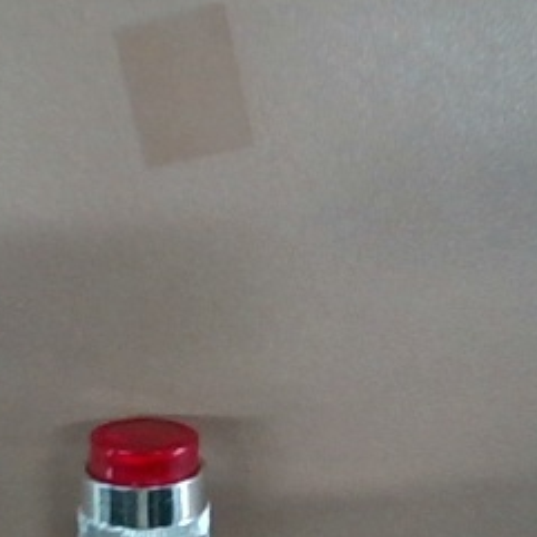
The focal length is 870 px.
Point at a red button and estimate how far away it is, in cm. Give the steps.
Location: (139, 453)
Edge pixels: (90, 452), (199, 452)
Size in the image = 199 - 90 = 109 px
Physical size ≈ 2.2 cm
Depth = focal length · physical size / size in the image = 870 · 2.2 / 109 = 17.6 cm
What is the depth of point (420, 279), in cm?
18.3
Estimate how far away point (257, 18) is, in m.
0.17
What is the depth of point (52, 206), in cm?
18.1
